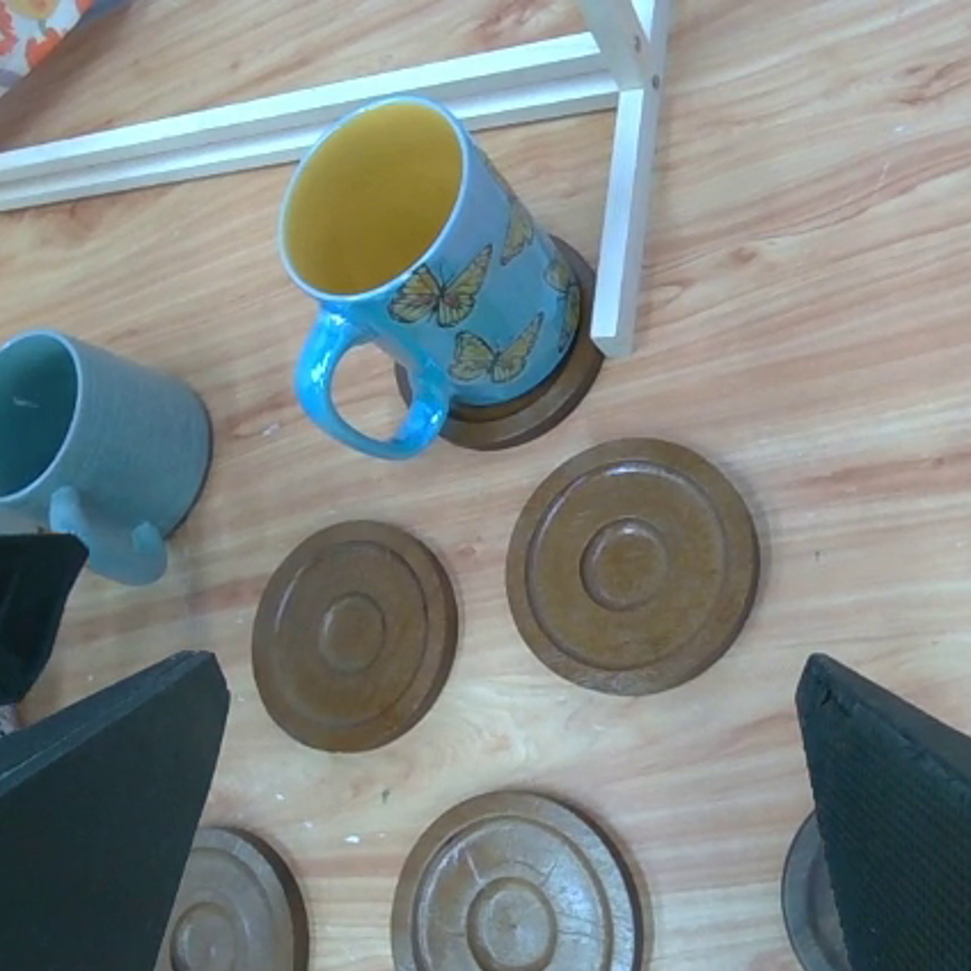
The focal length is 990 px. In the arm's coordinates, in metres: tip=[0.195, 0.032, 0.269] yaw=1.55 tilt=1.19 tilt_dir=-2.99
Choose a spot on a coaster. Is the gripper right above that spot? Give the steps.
Coaster: at (516, 921)
Spot straight below the gripper: (794, 770)
Offset right in the image: about -0.115 m
Offset up in the image: about -0.057 m
Image right, in the arm's axes = (cos(yaw), sin(yaw)) = (cos(1.55), sin(1.55)) = (0.021, 1.000)
Image up, in the arm's axes = (-sin(yaw), cos(yaw)) = (-1.000, 0.021)
Move = offset right * image right + offset up * image up = -0.115 * (0.021, 1.000) + (-0.057) * (-1.000, 0.021) = (0.055, -0.116) m
Goal = tip + move = (0.195, 0.032) + (0.055, -0.116) = (0.250, -0.084) m
Distance to move = sqrt(0.055^2 + (-0.116)^2) = 0.128 m
Lined up (within 0.02 m)? 0.128 >= 0.02, so no
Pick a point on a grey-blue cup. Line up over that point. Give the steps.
Grey-blue cup: at (85, 429)
Spot straight below the gripper: (794, 770)
Offset right in the image: about -0.308 m
Offset up in the image: about 0.162 m
Image right, in the arm's axes = (cos(yaw), sin(yaw)) = (cos(1.55), sin(1.55)) = (0.021, 1.000)
Image up, in the arm's axes = (-sin(yaw), cos(yaw)) = (-1.000, 0.021)
Move = offset right * image right + offset up * image up = -0.308 * (0.021, 1.000) + 0.162 * (-1.000, 0.021) = (-0.168, -0.305) m
Goal = tip + move = (0.195, 0.032) + (-0.168, -0.305) = (0.027, -0.273) m
Distance to move = sqrt((-0.168)^2 + (-0.305)^2) = 0.348 m
Already lined up (within 0.02 m)? 0.348 >= 0.02, so no
